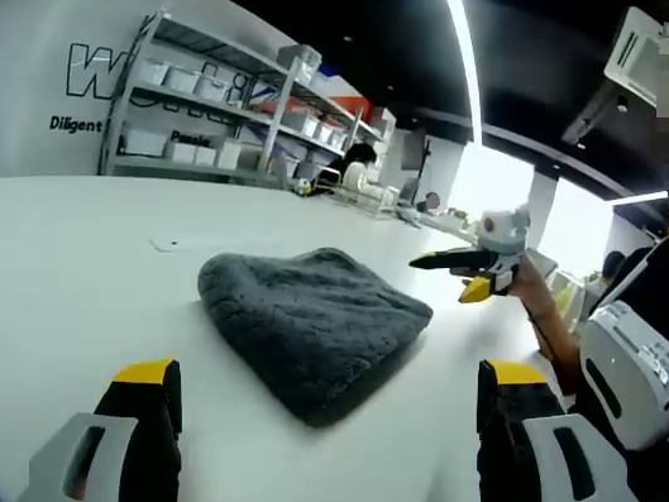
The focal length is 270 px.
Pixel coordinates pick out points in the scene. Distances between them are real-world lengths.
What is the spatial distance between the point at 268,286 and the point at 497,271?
28.6cm

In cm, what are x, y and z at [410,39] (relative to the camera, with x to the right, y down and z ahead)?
(93.0, -252.2, 237.9)

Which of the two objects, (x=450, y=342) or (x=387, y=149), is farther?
(x=387, y=149)

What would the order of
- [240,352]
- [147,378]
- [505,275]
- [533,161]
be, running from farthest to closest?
[533,161]
[505,275]
[240,352]
[147,378]

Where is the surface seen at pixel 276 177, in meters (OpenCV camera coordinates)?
(-0.653, -0.825, 2.892)

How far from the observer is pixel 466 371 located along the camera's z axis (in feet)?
0.853

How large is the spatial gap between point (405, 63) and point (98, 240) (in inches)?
160.33

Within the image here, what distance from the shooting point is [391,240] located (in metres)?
0.890

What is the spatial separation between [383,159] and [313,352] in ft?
18.396

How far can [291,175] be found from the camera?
3.262 metres

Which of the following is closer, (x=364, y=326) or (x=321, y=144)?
(x=364, y=326)

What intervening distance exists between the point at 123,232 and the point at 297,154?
377.9cm

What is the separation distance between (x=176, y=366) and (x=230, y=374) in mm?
83

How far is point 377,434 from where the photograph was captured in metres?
0.158

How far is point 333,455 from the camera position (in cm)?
13.3

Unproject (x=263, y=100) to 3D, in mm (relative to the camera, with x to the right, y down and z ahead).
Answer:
(-864, -1852, 2848)

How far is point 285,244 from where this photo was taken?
1.691ft

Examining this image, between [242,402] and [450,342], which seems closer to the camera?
[242,402]

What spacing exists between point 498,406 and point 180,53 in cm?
297.6

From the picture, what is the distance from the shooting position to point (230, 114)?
2443 millimetres

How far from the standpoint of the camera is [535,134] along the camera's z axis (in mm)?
3621

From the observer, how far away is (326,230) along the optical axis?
741 mm

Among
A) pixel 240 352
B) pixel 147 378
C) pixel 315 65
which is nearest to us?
pixel 147 378
